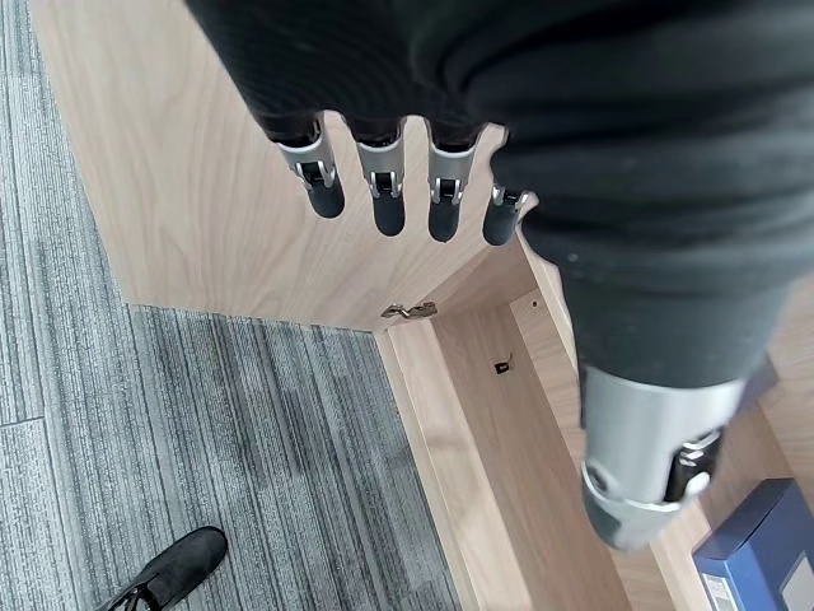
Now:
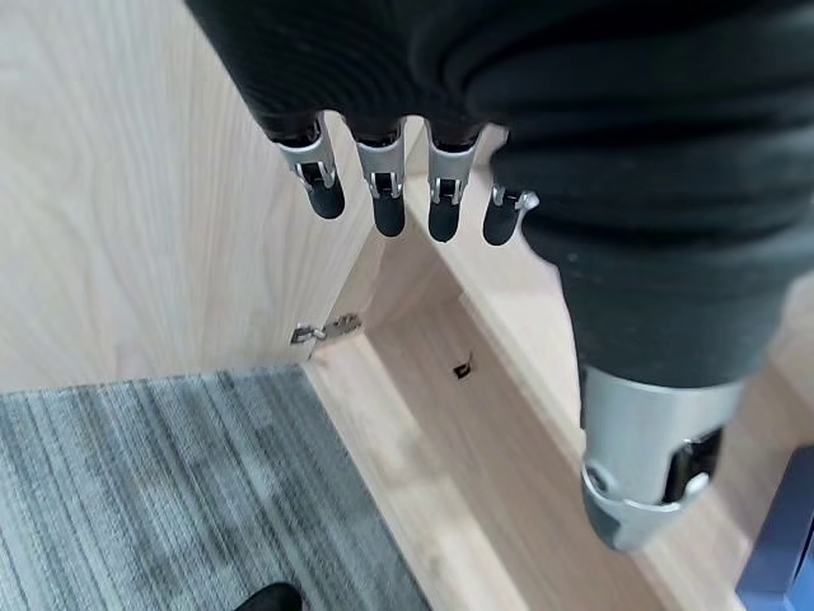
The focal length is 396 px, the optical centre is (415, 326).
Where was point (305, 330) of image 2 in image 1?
[396, 308]
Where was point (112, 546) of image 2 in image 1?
[223, 441]
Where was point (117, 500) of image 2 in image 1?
[231, 407]
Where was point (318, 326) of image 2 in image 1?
[406, 307]
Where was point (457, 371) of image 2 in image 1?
[497, 366]
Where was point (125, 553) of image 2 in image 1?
[231, 447]
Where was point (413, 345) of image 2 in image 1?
[467, 338]
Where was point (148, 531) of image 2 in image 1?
[249, 435]
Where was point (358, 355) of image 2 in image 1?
[422, 336]
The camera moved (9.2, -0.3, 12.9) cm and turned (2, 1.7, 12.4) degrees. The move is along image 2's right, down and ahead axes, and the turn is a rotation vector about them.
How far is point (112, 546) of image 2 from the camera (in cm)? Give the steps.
Same point in image 1: (223, 441)
Lens distortion: small
Without the rotation = (223, 441) rotated by (-2, -1.7, -12.4) degrees = (237, 499)
Shift in x = 237 − 112 = 125 px
Pixels from centre = 237 − 415 = -178 px
Depth = (focal length × move right − pixels from centre × move ahead) / shift = (396 × 9.2 − (-178) × 12.9) / 125 = (3643.2 − (-2296.2)) / 125 = 5939.4 / 125 = 47.5 cm
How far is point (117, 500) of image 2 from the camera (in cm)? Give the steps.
Same point in image 1: (231, 407)
Lens distortion: small
Without the rotation = (231, 407) rotated by (-2, -1.7, -12.4) degrees = (239, 463)
Shift in x = 239 − 117 = 122 px
Pixels from centre = 239 − 415 = -176 px
Depth = (focal length × move right − pixels from centre × move ahead) / shift = (396 × 9.2 − (-176) × 12.9) / 122 = (3643.2 − (-2270.4)) / 122 = 5913.6 / 122 = 48.5 cm
